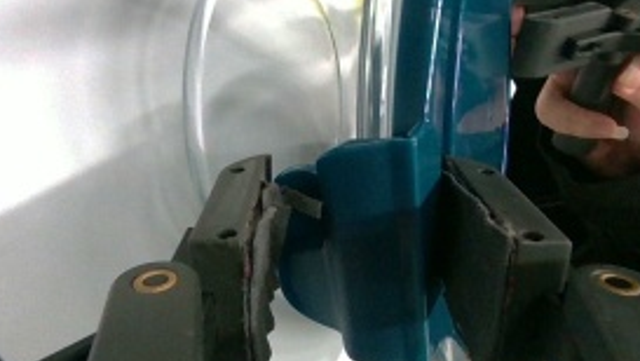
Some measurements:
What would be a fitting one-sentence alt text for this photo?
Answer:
A dark gripper is positioned around a shiny blue plastic clip.
Guess how far the spot at 268,188 is from the lens.
Answer:
about 9.8 cm
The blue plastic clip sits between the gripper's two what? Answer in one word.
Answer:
Jaws
Estimate depth: the blue lid clip at 376,242.
Answer:
about 9.4 cm
Compare the depth of the spot at 94,134 and the spot at 298,273. Which is farther?
Answer:
the spot at 94,134
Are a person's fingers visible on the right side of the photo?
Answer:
Yes, they are.
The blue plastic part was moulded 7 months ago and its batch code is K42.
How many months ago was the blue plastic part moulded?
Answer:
It was moulded 7 months ago.
